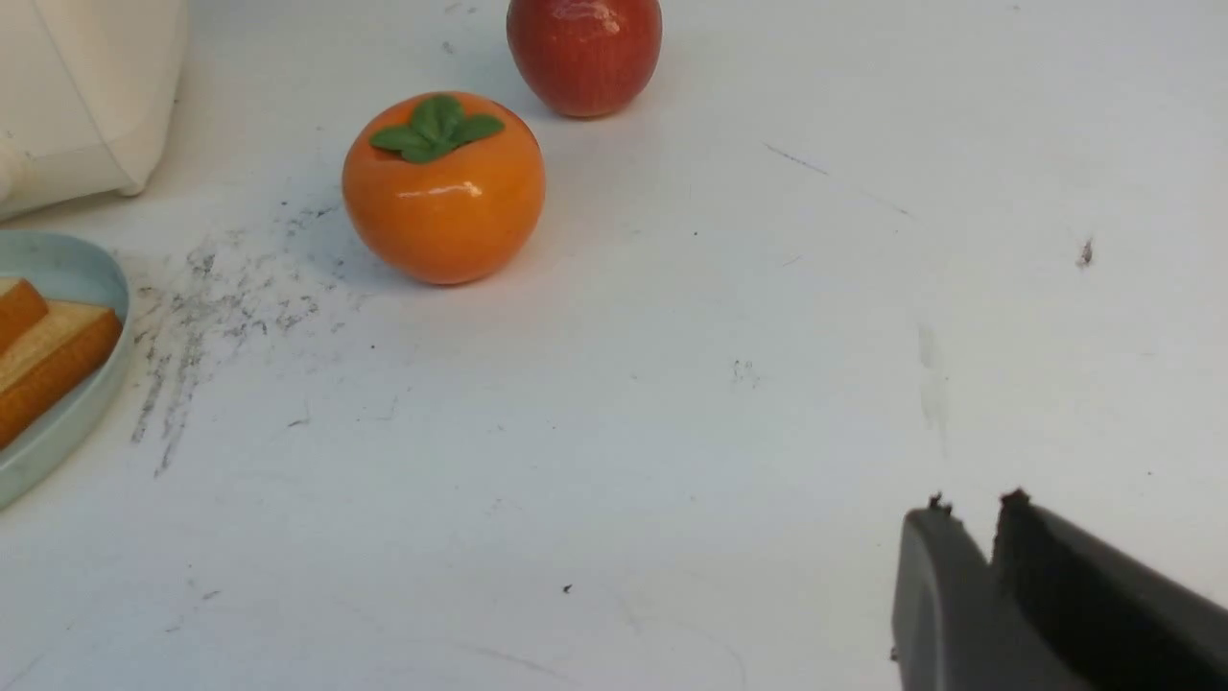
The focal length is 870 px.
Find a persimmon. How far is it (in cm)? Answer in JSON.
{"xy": [445, 169], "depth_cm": 33.4}
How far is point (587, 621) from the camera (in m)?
0.25
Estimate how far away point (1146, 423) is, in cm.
28.7
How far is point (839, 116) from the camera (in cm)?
45.7
